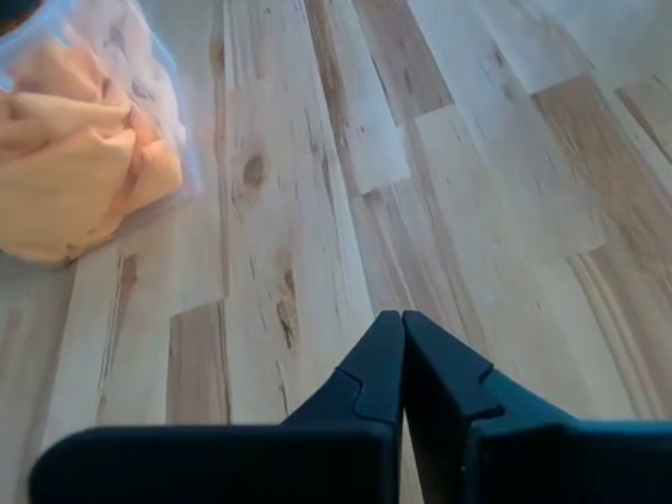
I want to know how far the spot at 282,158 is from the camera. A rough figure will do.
34 cm
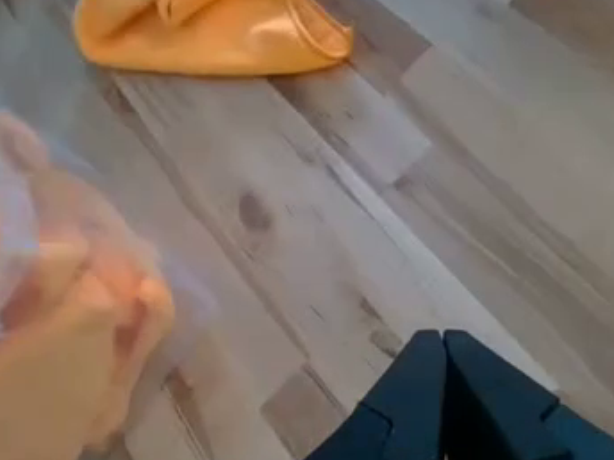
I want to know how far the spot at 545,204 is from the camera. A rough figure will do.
29 cm
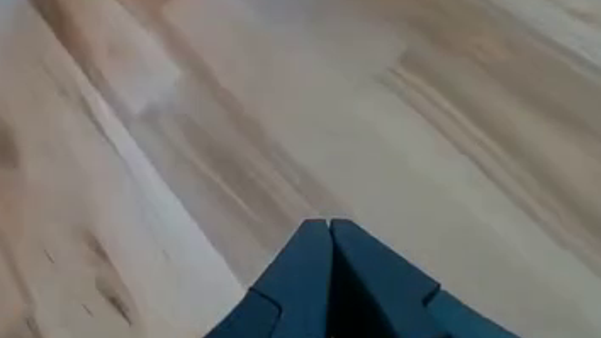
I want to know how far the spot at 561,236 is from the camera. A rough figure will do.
20 cm
